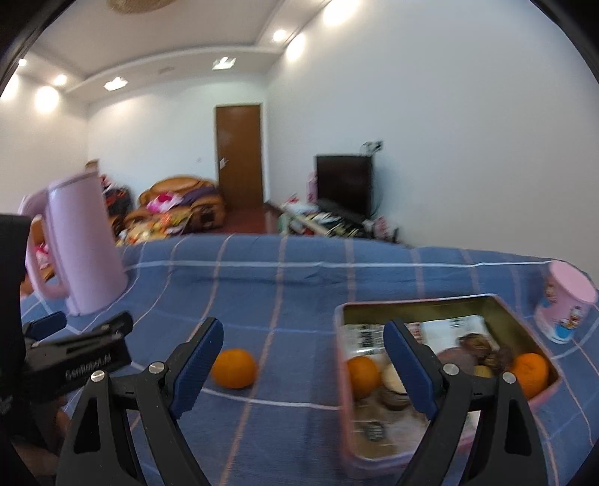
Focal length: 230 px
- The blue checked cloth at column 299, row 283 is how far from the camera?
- roughly 0.281 metres
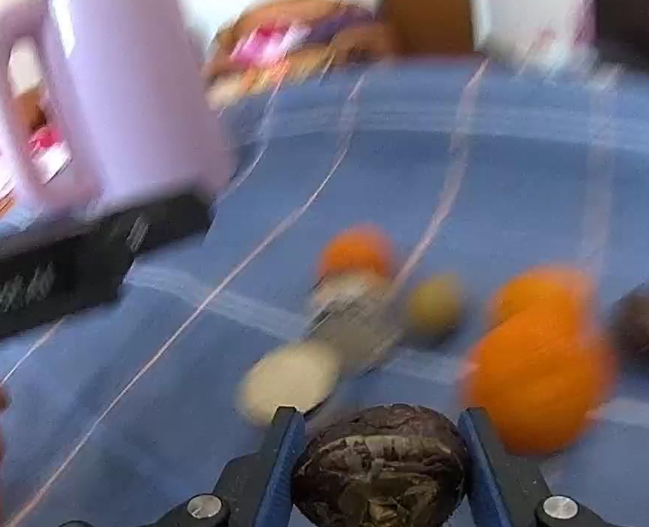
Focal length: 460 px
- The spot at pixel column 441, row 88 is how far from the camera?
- roughly 0.300 metres
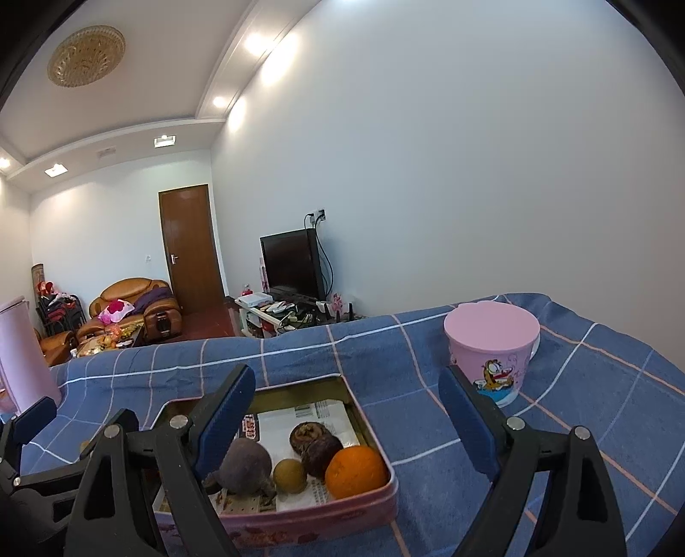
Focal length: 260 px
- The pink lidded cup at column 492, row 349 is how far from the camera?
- roughly 0.196 metres
